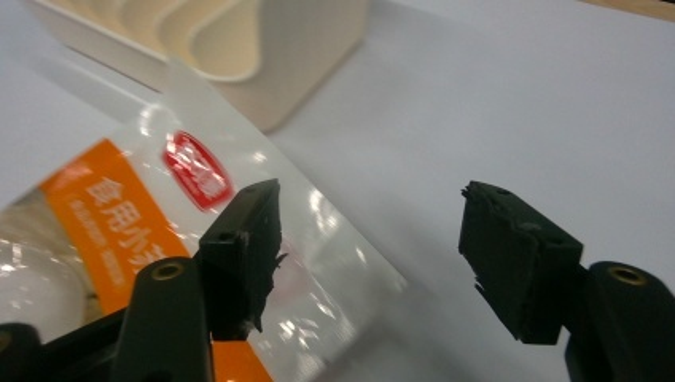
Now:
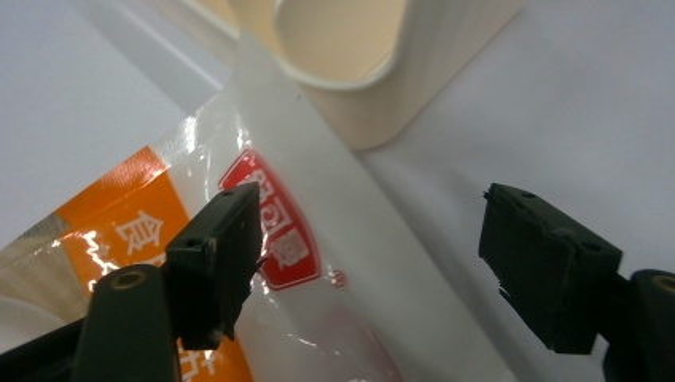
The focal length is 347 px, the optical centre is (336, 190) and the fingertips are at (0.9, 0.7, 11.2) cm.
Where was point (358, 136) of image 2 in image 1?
[255, 120]
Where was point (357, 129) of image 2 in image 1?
[252, 112]
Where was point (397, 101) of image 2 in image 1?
[274, 92]
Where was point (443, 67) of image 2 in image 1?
[308, 76]
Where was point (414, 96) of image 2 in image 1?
[289, 93]
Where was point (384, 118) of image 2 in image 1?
[270, 105]
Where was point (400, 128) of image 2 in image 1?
[285, 116]
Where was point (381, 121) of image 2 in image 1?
[267, 107]
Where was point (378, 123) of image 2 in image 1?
[265, 108]
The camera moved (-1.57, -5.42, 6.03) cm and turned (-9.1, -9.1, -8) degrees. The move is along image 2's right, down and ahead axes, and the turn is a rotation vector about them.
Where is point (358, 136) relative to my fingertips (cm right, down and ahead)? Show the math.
Same point in image 1: (255, 120)
Lens distortion: small
Corrected for the turn = (255, 120) rotated by (9.1, 9.1, 8) degrees = (324, 55)
Shift in y = 55 − 136 = -81 px
Pixels from centre = 55 − 190 = -135 px
Depth = (focal length × move down − pixels from centre × move ahead) ÷ shift = (347 × (-5.42) − (-135) × 6.03) ÷ (-81) = (-1880.74 − (-814.05)) ÷ (-81) = -1066.69 ÷ (-81) = 13.2 cm
Right of the camera = (x − centre x) × depth ÷ focal length = (358 − 336) × 13.2 ÷ 347 = 0.8 cm
Down from the camera = (y − centre y) × depth ÷ focal length = (136 − 190) × 13.2 ÷ 347 = -2.1 cm
From the fingertips = (right, down, depth) − fingertips = (0.8, -2.1, 13.2) − (0.9, 0.7, 11.2) = (-0.1, -2.8, 2.0) cm
Between the fingers? no
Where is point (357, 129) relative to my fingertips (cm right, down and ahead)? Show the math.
Same point in image 1: (252, 112)
Lens distortion: small
Corrected for the turn = (252, 112) rotated by (9.1, 9.1, 8) degrees = (322, 46)
Shift in y = 46 − 129 = -83 px
Pixels from centre = 46 − 190 = -144 px
Depth = (focal length × move down − pixels from centre × move ahead) ÷ shift = (347 × (-5.42) − (-144) × 6.03) ÷ (-83) = (-1880.74 − (-868.32)) ÷ (-83) = -1012.42 ÷ (-83) = 12.2 cm
Right of the camera = (x − centre x) × depth ÷ focal length = (357 − 336) × 12.2 ÷ 347 = 0.7 cm
Down from the camera = (y − centre y) × depth ÷ focal length = (129 − 190) × 12.2 ÷ 347 = -2.1 cm
From the fingertips = (right, down, depth) − fingertips = (0.7, -2.1, 12.2) − (0.9, 0.7, 11.2) = (-0.2, -2.8, 1.0) cm
Between the fingers? no
